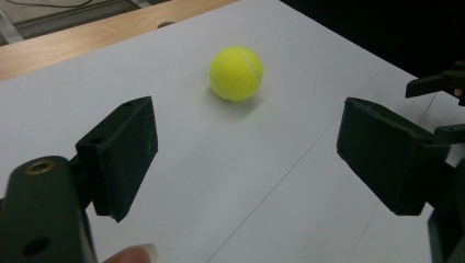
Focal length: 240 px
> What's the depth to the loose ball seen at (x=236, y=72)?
Seen from the camera, the loose ball seen at (x=236, y=72) lies at a depth of 26.8 cm.
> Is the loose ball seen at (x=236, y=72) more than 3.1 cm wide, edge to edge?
Yes.
